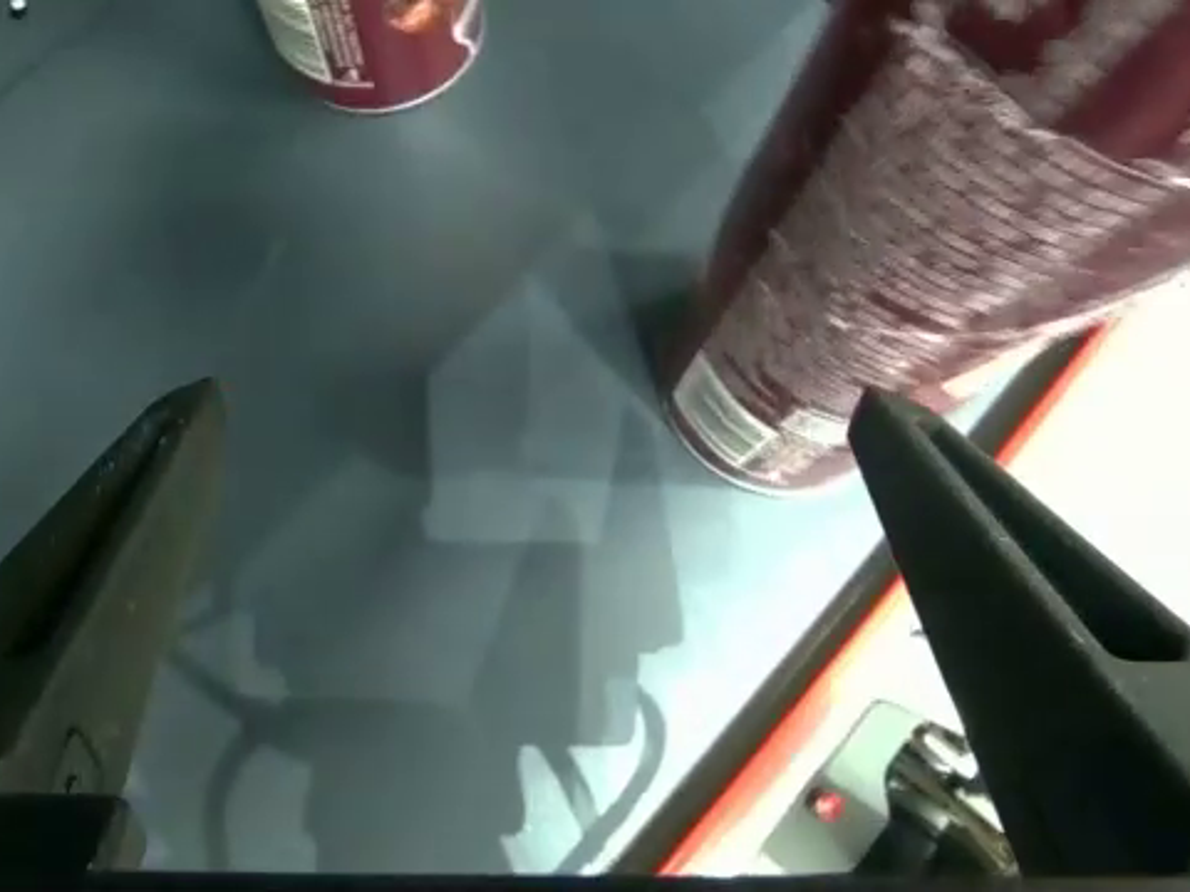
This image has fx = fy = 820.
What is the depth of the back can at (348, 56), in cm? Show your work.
True span ≈ 5.9 cm
Endpoints: (278, 56), (477, 56)
Apparent span = 477 − 278 = 199 px
Distance from the camera = focal length × true span ÷ apparent span = 820 × 5.9 ÷ 199 = 24.3 cm
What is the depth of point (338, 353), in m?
0.230
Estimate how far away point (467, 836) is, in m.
0.195
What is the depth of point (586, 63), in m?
0.256
